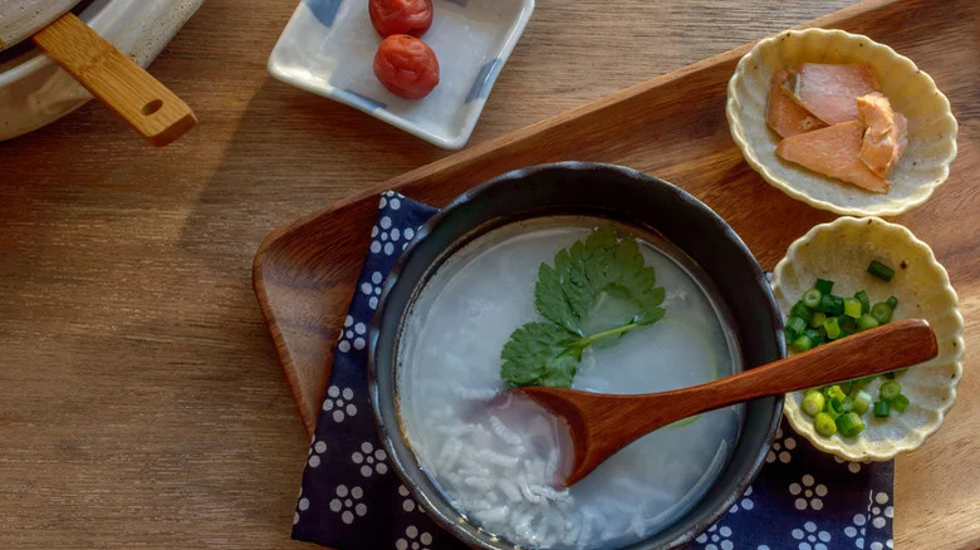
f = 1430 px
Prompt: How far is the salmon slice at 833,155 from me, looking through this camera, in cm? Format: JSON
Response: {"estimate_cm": 55.2}

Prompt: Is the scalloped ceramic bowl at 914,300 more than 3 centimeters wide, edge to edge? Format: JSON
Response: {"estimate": true}

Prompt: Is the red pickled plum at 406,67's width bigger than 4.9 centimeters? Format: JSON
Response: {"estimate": false}

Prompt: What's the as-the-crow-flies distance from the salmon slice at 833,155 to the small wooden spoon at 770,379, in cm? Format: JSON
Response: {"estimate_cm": 13.7}

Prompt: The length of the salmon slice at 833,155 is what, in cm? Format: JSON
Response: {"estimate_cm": 4.3}

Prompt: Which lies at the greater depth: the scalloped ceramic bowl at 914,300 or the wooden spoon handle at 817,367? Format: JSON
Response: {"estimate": "scalloped ceramic bowl"}

